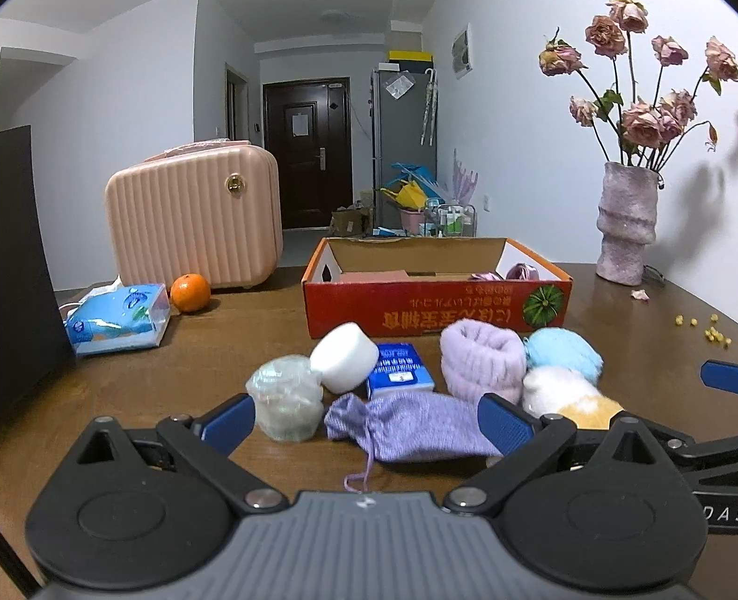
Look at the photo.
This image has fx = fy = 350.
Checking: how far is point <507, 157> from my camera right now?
roughly 1533 mm

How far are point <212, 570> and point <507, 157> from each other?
roughly 1813 mm

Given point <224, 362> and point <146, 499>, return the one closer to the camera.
point <146, 499>

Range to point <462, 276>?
roughly 603 mm

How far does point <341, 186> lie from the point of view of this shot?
roughly 4630 mm

